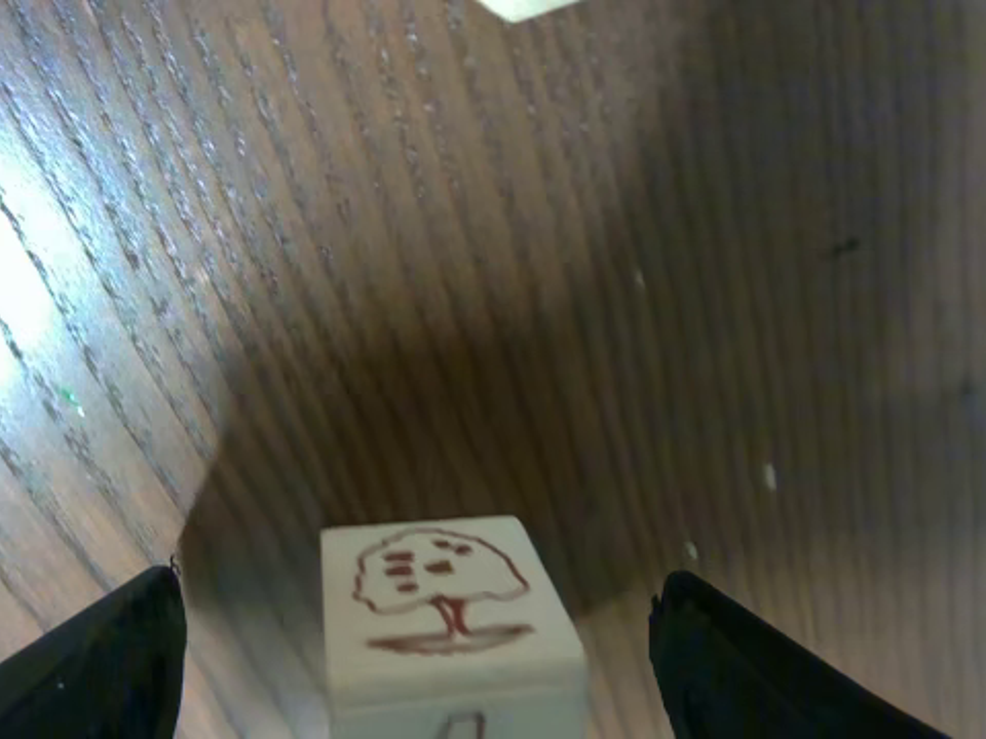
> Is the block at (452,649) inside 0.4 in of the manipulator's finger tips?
No
